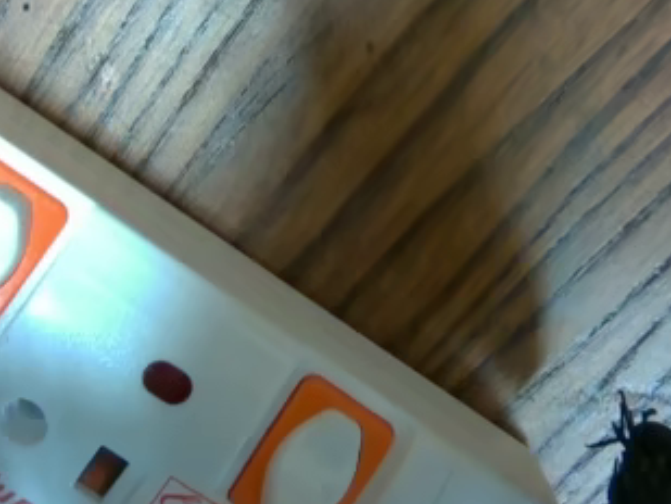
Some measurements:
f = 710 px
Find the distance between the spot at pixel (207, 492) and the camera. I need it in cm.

Depth: 9.9 cm.

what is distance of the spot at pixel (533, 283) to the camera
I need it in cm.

Looks like 11.7 cm.

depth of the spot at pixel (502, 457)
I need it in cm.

Somewhere near 11.2 cm.

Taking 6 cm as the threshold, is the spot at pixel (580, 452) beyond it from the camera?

Yes.

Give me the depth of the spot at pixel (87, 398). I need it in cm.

Its depth is about 9.6 cm.

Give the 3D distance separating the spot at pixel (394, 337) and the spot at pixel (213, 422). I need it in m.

Roughly 0.036 m.

